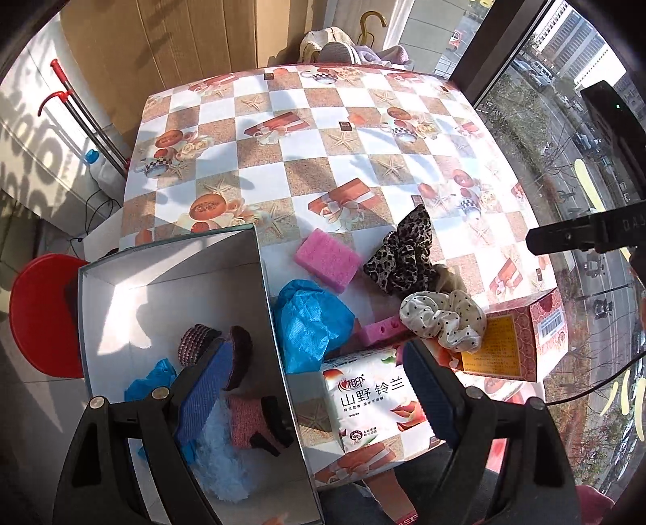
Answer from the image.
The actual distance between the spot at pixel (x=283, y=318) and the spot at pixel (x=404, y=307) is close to 128 mm.
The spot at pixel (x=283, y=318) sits 231 mm from the camera.
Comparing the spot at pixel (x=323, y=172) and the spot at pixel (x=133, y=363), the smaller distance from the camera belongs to the spot at pixel (x=133, y=363).
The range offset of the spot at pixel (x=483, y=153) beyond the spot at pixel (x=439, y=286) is 136 mm.
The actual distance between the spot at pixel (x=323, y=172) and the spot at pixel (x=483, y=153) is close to 381 mm.
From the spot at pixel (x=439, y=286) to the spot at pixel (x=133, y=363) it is 393 mm.
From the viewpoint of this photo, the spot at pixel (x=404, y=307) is 253 mm away.
